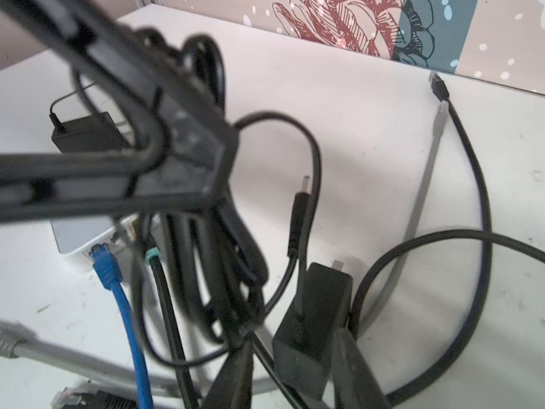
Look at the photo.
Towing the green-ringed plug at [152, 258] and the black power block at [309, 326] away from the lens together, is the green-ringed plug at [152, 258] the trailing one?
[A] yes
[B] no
B
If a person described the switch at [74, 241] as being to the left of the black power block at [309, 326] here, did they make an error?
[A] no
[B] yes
A
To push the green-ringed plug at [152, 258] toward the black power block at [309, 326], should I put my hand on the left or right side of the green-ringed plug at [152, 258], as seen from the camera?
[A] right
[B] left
B
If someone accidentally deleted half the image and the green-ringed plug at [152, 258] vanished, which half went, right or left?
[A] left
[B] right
A
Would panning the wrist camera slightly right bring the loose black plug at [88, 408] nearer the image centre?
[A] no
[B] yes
A
